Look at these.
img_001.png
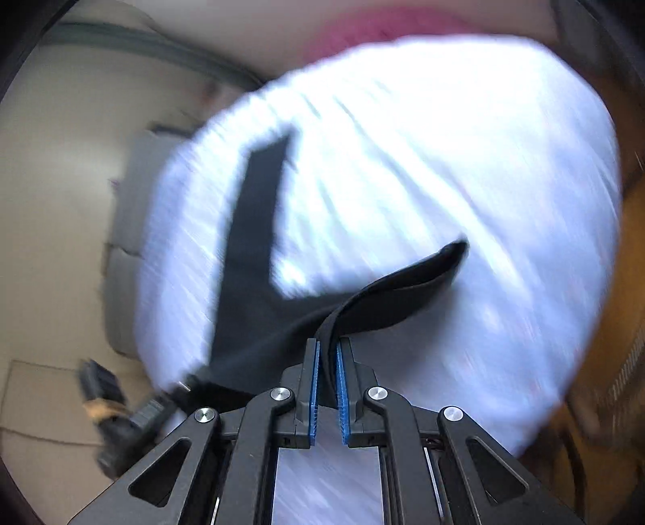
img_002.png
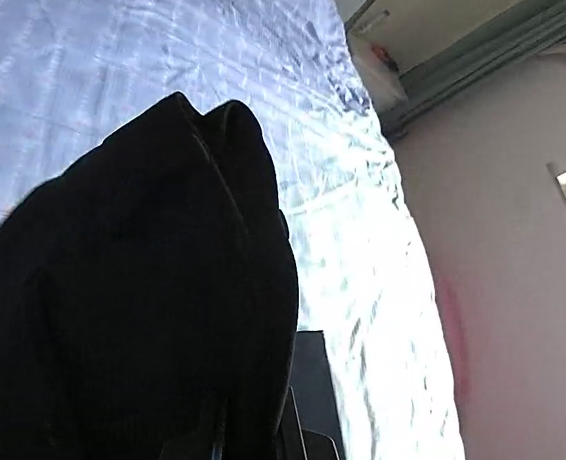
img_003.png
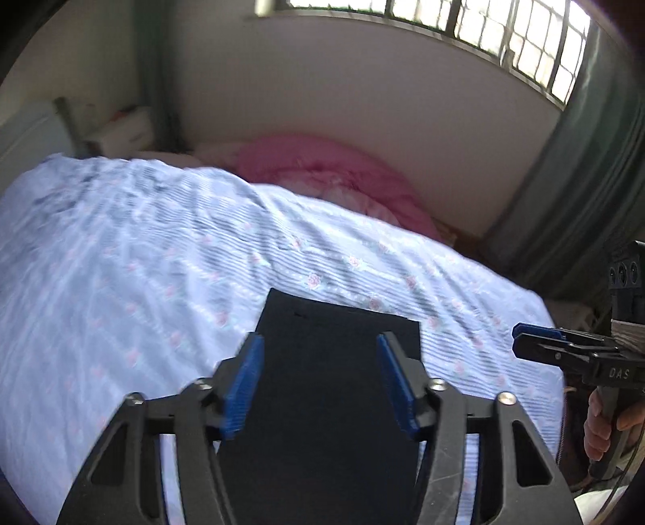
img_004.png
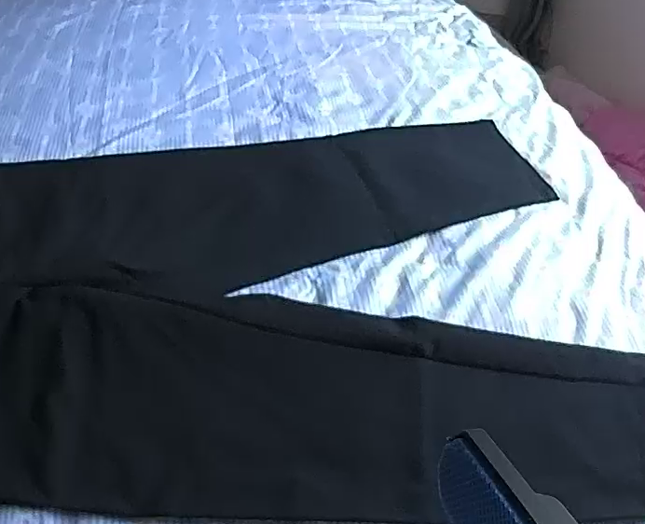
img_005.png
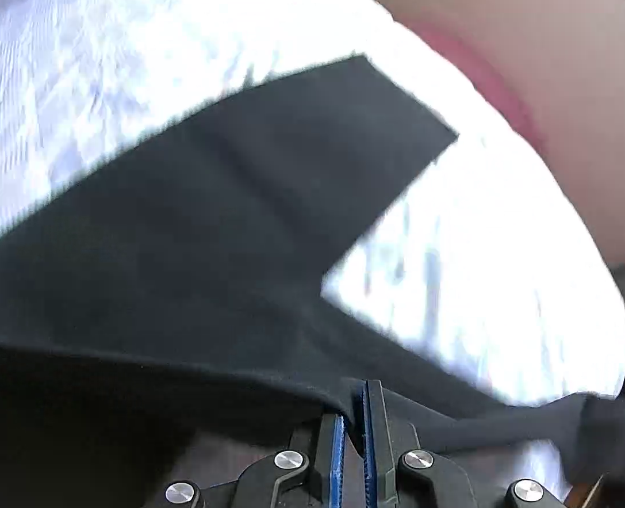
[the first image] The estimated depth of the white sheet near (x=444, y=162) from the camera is 19.3 centimetres.
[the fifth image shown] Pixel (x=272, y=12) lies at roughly 44.8 centimetres from the camera.
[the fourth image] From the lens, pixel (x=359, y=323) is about 55.4 centimetres away.
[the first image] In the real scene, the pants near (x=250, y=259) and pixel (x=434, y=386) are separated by 32.4 centimetres, point to point.
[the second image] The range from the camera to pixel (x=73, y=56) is 43.2 centimetres.
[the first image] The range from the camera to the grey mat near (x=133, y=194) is 128.1 centimetres.
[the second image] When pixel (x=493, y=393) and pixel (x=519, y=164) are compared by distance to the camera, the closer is pixel (x=493, y=393).
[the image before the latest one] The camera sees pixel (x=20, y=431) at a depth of 43.0 centimetres.
